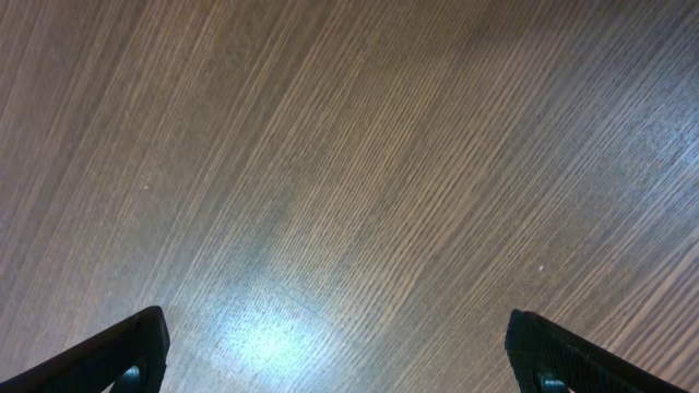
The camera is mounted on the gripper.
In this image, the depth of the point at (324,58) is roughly 22.8 centimeters.
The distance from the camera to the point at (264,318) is 26.0 centimeters.
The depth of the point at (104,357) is 6.9 centimeters.
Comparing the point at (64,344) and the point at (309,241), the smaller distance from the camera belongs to the point at (309,241).
